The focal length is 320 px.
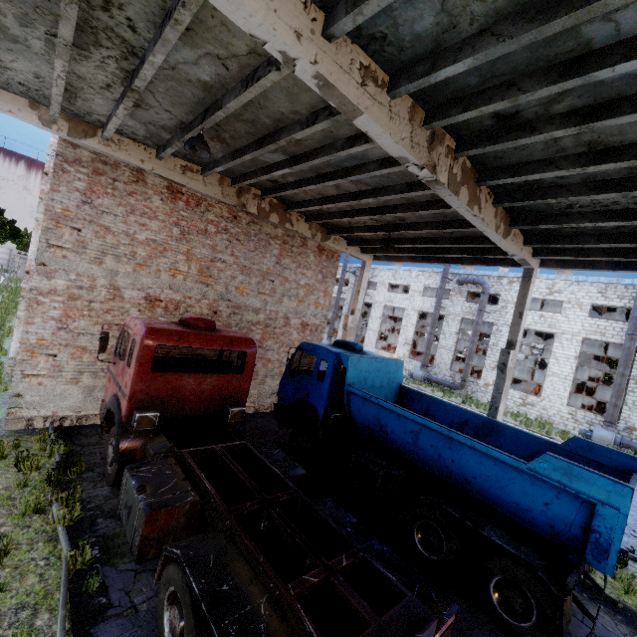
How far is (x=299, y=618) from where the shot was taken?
3352mm

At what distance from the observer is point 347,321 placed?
49.9ft

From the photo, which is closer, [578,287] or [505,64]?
[505,64]

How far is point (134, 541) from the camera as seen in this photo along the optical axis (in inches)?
185

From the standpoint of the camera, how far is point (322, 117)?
5582mm

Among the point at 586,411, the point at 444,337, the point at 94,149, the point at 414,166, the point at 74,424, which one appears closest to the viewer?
the point at 414,166

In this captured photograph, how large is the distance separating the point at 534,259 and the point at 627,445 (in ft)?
61.4

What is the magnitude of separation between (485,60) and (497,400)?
9.46 metres

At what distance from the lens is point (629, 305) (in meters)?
21.7

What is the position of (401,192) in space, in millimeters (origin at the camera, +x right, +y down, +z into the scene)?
(2114, -3203, 8102)

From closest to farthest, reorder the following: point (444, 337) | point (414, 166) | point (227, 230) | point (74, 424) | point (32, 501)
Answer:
point (414, 166)
point (32, 501)
point (74, 424)
point (227, 230)
point (444, 337)

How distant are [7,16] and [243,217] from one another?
7289 mm

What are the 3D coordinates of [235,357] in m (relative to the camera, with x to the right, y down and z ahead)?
(-3.24, 1.53, 12.41)

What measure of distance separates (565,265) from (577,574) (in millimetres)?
8305

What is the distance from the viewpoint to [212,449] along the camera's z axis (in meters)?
6.45

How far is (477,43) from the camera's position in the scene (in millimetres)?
3643

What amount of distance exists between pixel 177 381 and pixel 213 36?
20.5 feet

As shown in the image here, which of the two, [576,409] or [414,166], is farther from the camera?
[576,409]

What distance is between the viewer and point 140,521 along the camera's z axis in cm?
464

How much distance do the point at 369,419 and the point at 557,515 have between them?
13.4 ft

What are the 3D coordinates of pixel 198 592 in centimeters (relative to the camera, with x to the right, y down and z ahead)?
(-135, 309, 359)

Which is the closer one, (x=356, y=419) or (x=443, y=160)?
(x=443, y=160)

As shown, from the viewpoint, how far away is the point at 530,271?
10250mm
